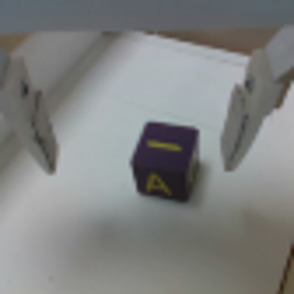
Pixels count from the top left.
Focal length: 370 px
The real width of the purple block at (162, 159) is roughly 35 mm.
